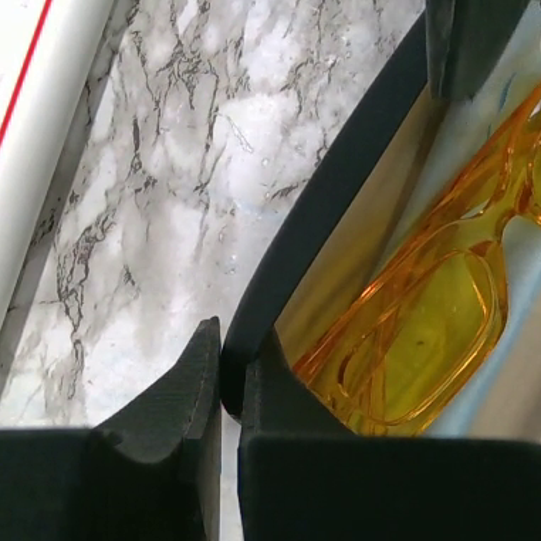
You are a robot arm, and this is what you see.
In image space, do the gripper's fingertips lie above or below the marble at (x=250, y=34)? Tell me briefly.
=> The gripper's fingertips appear below the marble at (x=250, y=34) in the camera image.
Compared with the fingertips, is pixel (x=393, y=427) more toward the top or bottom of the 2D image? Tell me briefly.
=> Pixel (x=393, y=427) is nearer the bottom of the 2D image than the fingertips.
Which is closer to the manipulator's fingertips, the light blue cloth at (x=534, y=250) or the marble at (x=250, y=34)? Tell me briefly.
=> The light blue cloth sits closer.
